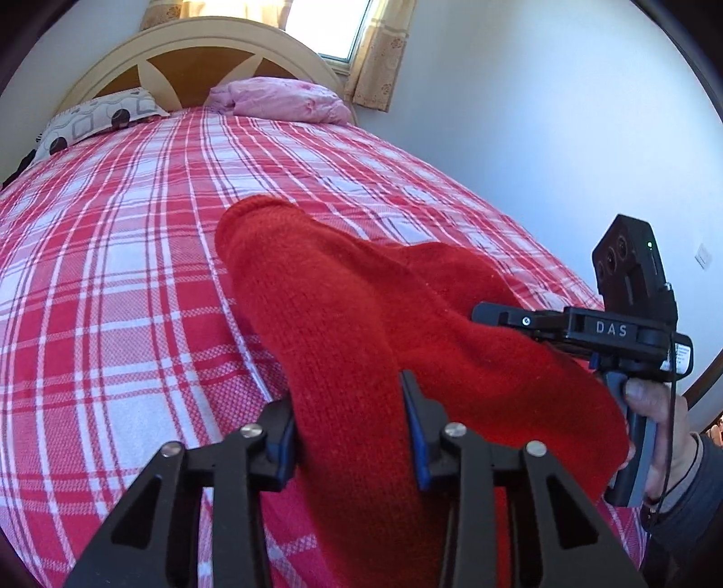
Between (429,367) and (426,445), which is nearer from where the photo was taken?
(426,445)

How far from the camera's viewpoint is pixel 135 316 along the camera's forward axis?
154mm

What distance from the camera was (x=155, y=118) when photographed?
0.653m

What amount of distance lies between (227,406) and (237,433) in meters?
0.075

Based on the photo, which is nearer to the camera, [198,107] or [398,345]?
[398,345]

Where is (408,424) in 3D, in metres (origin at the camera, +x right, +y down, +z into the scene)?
(0.019, 0.039, 0.087)

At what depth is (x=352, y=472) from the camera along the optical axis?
77 millimetres

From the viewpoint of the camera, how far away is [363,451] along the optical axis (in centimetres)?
8.0

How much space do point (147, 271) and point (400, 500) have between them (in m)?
0.240

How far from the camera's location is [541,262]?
461 mm

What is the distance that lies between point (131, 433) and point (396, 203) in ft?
1.444

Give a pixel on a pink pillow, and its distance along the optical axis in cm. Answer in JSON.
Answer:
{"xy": [280, 100], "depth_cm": 82.0}

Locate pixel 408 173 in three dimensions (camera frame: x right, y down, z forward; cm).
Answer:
(13.8, -33.3, 61.8)

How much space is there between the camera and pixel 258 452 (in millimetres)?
71

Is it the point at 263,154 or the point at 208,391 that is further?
the point at 263,154

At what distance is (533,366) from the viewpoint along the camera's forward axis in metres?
0.140

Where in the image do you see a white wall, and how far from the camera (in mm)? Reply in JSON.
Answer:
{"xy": [542, 136], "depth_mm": 866}

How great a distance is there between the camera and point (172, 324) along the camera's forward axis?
16.2 cm

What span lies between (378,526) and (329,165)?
1.824 feet

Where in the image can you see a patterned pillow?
(91, 122)

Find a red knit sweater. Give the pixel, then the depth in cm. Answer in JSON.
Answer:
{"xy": [362, 317], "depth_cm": 10.6}
